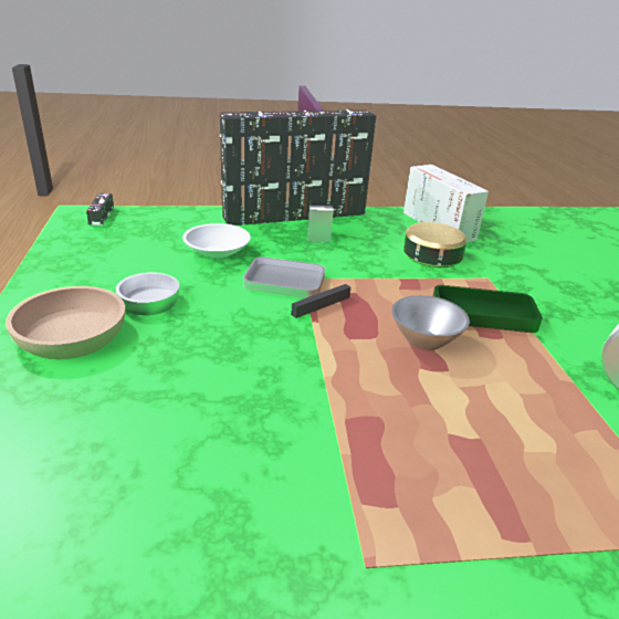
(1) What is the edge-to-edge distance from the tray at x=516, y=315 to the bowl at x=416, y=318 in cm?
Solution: 1.3
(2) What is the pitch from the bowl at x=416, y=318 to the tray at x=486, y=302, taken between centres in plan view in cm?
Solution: 10.3
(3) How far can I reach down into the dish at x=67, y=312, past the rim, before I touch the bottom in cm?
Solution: 2.2
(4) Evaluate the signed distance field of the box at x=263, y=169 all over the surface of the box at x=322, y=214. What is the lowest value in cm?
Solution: 6.8
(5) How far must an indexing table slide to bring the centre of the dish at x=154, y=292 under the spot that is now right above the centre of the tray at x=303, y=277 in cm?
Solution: 16.6
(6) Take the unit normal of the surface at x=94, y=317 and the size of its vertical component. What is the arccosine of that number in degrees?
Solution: 0
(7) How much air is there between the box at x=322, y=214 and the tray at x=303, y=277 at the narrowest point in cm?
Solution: 9.1
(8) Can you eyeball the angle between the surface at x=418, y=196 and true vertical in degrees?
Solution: 0
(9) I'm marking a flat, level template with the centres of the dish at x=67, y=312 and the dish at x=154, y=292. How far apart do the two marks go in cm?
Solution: 9.5
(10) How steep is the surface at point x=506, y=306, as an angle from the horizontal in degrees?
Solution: 2
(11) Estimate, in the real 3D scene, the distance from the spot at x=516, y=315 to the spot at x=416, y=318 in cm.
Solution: 12.9
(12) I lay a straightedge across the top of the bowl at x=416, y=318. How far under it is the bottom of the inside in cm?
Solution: 3.1
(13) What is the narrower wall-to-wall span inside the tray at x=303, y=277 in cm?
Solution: 6.6
